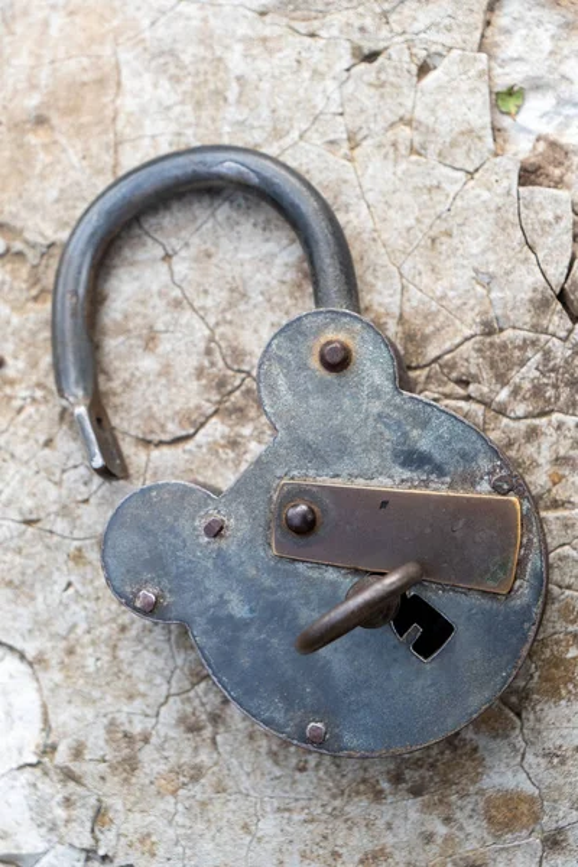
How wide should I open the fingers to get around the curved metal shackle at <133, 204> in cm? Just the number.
7.4
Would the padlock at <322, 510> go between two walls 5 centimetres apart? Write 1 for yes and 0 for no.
0
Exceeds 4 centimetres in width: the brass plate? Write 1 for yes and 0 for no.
0
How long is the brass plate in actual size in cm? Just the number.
5.5
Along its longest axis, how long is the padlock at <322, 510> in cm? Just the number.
14.8
